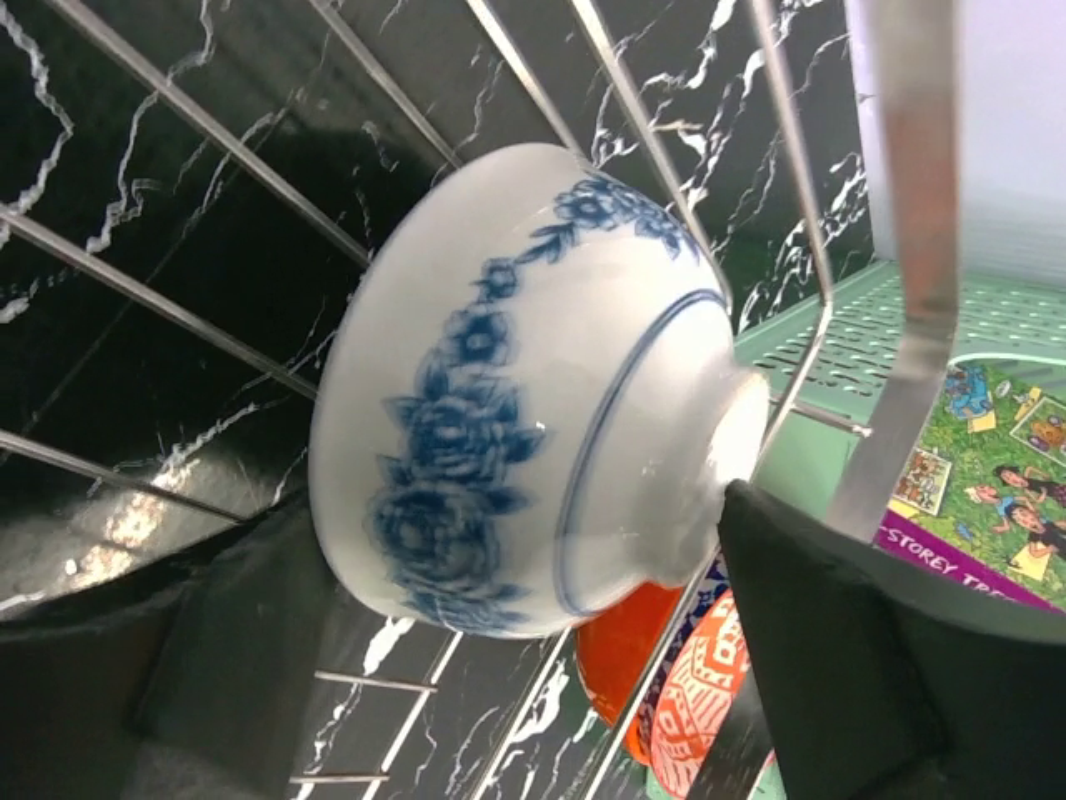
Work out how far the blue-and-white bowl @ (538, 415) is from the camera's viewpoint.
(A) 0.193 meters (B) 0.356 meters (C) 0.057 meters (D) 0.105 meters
D
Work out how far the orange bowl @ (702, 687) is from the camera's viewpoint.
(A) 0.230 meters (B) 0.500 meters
A
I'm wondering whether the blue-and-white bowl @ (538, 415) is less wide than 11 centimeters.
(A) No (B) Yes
B
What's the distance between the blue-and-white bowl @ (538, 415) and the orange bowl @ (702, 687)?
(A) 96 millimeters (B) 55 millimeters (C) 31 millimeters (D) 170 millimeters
D
